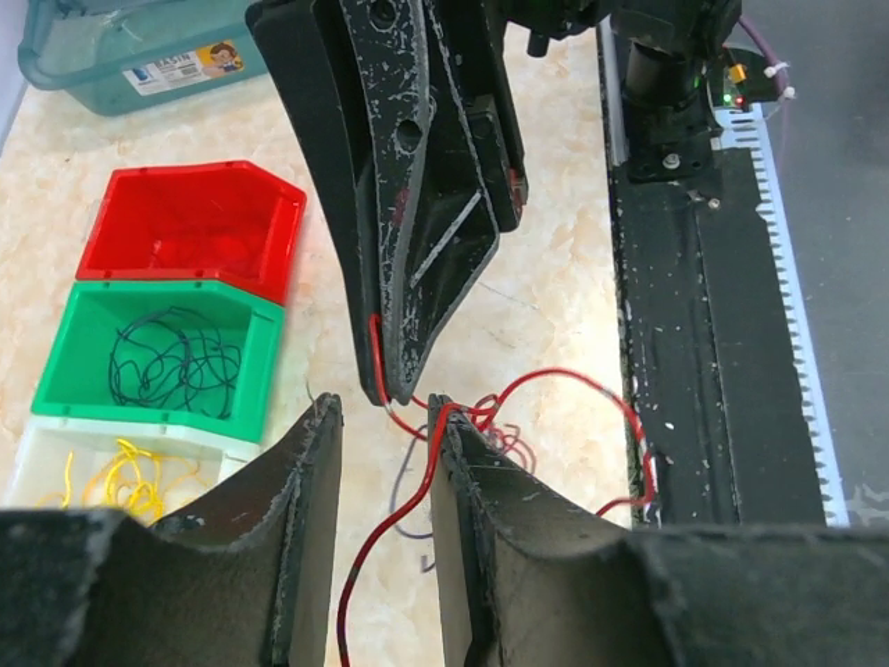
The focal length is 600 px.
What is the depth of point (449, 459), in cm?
10.6
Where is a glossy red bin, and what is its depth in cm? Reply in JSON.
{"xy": [199, 221], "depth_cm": 60.8}
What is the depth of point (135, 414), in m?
0.457
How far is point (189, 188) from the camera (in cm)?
56.6
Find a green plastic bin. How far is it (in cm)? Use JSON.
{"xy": [167, 346], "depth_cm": 56.5}
